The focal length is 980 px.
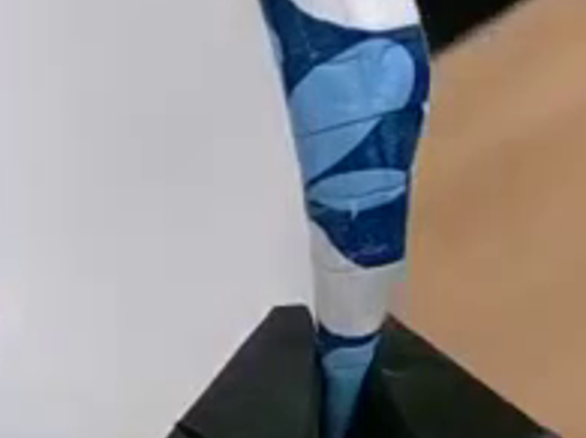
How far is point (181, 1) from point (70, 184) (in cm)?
4.0

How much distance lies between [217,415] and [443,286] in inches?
11.76

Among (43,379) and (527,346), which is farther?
(527,346)

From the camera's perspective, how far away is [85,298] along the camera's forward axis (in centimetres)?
16.2

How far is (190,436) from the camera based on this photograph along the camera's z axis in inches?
2.92

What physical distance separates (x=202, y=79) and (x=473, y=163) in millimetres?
257

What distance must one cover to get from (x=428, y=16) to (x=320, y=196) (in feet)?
1.290

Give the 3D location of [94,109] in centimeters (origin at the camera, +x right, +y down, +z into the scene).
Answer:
(-3.2, -1.8, 15.5)

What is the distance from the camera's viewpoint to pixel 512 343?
13.81 inches

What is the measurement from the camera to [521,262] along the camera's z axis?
14.18 inches

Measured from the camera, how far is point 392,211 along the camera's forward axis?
8.8 centimetres

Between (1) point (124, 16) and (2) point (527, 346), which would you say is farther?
(2) point (527, 346)

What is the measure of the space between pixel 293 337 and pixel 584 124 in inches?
11.66

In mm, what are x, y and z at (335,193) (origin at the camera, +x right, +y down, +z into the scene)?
(4, -2, 87)

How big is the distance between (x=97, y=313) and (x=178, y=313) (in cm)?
1.9

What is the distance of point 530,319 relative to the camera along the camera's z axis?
351mm

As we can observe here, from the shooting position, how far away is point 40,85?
161 mm

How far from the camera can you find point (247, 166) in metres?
0.136

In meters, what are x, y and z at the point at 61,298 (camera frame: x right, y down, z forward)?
(-0.039, 0.013, 0.165)

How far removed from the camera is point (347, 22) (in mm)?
86
